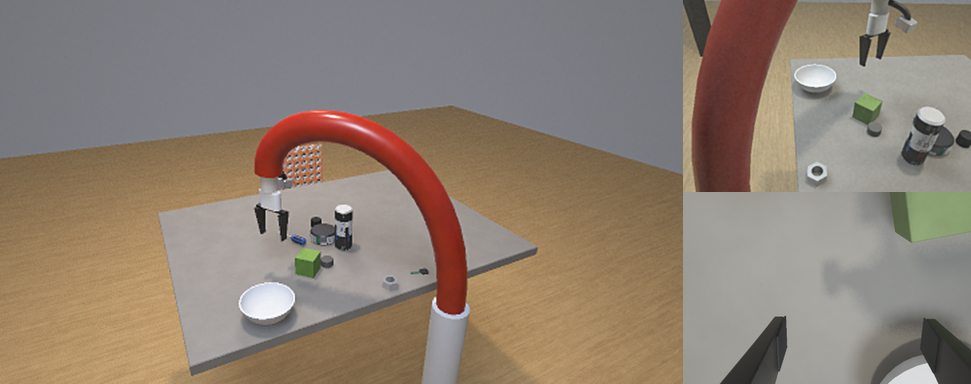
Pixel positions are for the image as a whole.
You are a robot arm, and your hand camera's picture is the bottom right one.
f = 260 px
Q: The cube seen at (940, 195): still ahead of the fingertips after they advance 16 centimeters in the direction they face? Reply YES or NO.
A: NO
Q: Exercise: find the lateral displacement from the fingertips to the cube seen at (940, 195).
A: That's 6.1 centimeters to the right.
